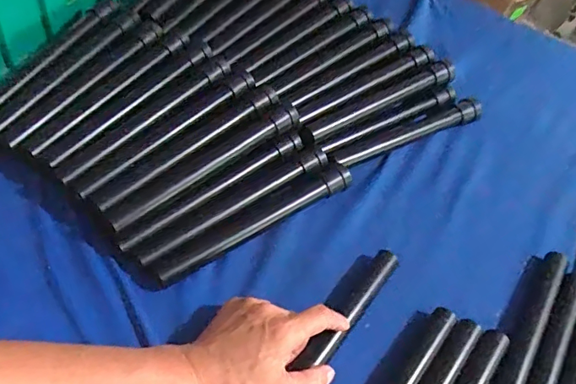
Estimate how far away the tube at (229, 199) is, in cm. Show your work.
Opposite edges: (136, 255), (320, 150)
Physical size ≈ 22.9 cm
Apparent size = √((320 - 136)² + (255 - 150)²) = 212 px
Focal length ≈ 480 px
Depth = focal length · physical size / apparent size = 480 · 22.9 / 212 = 51.8 cm
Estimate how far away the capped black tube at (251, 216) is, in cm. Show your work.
Opposite edges: (154, 273), (348, 169)
Physical size ≈ 23.9 cm
Apparent size = √((348 - 154)² + (273 - 169)²) = 220 px
Depth = focal length · physical size / apparent size = 480 · 23.9 / 220 = 52.1 cm
